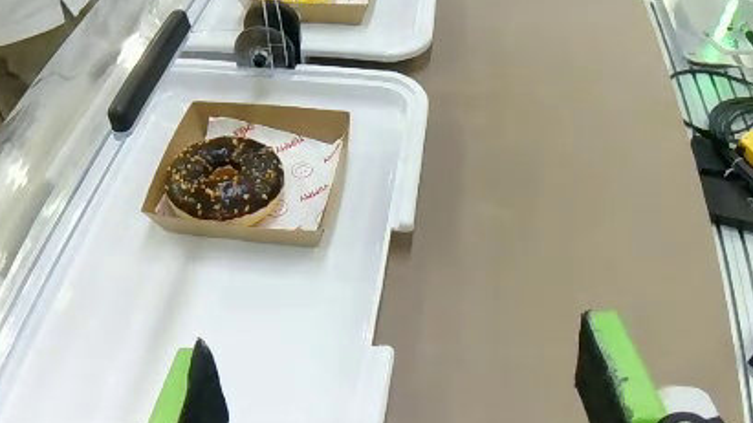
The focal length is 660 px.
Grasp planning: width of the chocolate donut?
Approx. 3.6 inches.
